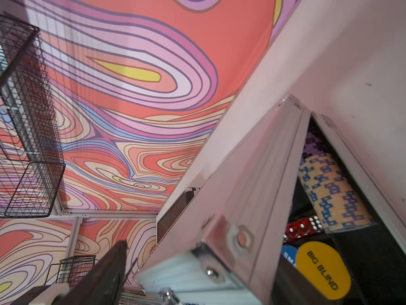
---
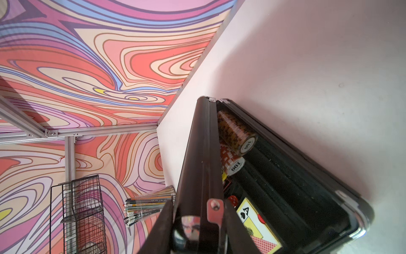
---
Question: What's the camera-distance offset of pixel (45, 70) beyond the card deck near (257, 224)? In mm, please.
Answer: Approximately 121 mm.

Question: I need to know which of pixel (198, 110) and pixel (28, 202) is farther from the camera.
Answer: Pixel (28, 202).

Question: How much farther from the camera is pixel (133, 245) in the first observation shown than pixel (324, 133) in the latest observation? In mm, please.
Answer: 696 mm.

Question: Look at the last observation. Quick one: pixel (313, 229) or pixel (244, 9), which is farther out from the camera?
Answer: Pixel (244, 9).

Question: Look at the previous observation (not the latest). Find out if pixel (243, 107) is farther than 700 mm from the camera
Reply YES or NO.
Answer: NO.

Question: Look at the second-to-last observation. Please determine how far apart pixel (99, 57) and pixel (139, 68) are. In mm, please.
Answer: Approximately 80 mm.

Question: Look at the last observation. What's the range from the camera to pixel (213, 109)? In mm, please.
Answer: Approximately 201 mm.

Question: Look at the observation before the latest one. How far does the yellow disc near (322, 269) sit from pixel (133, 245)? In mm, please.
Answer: Approximately 878 mm.

